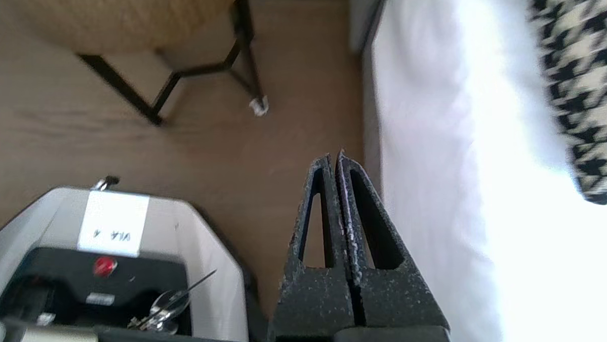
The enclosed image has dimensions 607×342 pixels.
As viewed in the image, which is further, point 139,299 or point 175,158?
point 175,158

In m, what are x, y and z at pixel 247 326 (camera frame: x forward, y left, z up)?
(0.544, 0.095, -0.261)

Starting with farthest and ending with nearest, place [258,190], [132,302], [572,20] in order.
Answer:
[258,190]
[132,302]
[572,20]

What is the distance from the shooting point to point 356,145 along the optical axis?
0.824 meters

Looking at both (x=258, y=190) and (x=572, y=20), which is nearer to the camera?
(x=572, y=20)

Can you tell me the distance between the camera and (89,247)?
1.828ft

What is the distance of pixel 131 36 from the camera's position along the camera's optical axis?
39.4 cm

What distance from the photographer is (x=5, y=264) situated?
55.0 centimetres

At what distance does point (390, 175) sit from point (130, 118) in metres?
0.701

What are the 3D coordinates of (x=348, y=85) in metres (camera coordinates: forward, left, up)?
(0.877, -0.120, 0.228)

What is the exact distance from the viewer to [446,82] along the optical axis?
296mm

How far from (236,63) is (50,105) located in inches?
20.13

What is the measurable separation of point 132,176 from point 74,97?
0.294 metres

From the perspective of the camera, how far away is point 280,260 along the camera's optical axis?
0.768 m

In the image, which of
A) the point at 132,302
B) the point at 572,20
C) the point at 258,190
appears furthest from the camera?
the point at 258,190

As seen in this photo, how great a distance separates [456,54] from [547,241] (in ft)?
0.518

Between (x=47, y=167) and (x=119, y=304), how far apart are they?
19.39 inches

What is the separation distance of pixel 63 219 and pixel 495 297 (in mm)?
655

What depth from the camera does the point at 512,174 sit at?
23.6 cm

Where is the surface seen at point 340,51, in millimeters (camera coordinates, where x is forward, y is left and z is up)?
(911, -104, 330)

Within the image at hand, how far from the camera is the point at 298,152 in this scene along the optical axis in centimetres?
82.1

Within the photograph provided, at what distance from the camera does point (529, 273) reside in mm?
231

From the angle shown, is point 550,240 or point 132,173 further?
point 132,173
